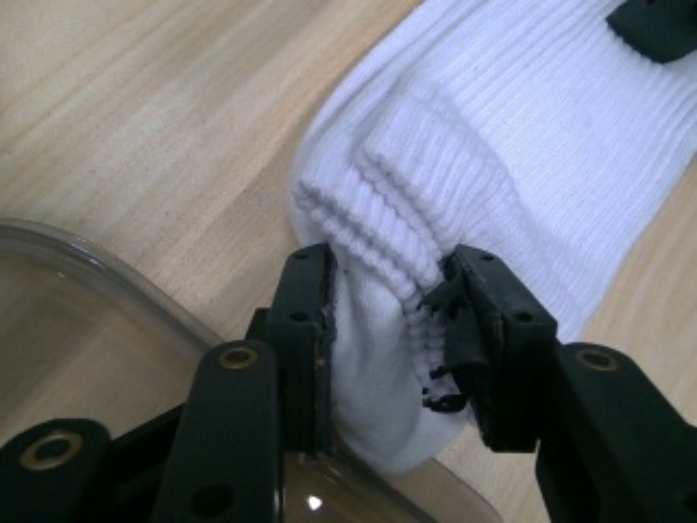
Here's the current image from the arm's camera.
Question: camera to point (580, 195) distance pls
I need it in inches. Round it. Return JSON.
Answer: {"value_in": 5}

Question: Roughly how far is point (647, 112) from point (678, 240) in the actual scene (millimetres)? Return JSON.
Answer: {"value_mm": 40}

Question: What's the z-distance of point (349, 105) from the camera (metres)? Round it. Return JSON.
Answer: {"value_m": 0.11}

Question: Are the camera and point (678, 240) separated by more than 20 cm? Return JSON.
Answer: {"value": false}

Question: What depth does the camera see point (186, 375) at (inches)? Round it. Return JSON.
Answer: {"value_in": 4}

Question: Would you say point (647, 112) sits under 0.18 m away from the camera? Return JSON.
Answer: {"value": true}

